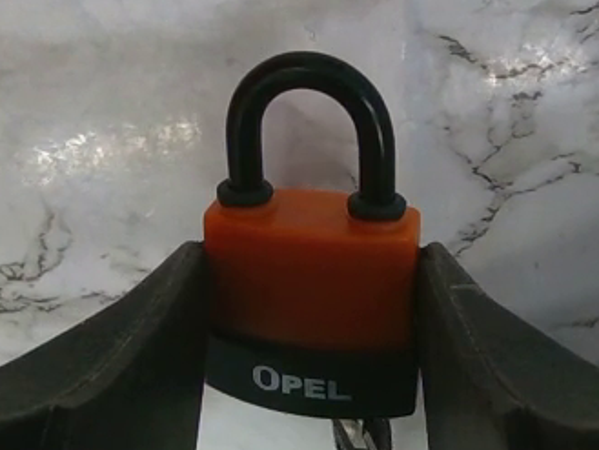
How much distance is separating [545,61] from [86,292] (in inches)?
5.24

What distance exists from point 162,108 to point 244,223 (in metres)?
0.051

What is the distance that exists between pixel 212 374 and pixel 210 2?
0.266 feet

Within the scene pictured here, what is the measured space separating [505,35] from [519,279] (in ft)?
0.224

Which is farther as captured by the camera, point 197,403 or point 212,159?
point 212,159

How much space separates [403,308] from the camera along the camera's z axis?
136 millimetres

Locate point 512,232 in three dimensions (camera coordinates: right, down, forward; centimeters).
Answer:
(5.6, 0.2, 18.6)

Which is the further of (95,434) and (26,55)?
(26,55)

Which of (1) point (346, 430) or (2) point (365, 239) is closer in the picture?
(2) point (365, 239)

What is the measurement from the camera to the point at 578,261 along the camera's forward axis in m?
0.190

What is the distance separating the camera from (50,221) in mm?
187

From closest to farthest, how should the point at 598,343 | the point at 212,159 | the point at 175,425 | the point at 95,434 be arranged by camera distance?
the point at 95,434 < the point at 175,425 < the point at 212,159 < the point at 598,343

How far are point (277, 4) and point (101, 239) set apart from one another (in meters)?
0.077

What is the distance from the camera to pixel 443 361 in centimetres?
10.3

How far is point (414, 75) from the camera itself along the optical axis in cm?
16.6

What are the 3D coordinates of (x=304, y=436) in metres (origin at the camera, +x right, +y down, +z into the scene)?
(0.002, 0.063, 0.221)

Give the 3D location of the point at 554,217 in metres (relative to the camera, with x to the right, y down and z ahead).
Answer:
(0.067, -0.002, 0.184)

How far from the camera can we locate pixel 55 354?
9.2cm

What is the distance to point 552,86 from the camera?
0.167m

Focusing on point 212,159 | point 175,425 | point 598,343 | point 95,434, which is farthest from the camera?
point 598,343

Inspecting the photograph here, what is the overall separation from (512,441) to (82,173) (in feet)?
0.468

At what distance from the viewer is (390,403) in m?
0.147

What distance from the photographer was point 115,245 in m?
0.190
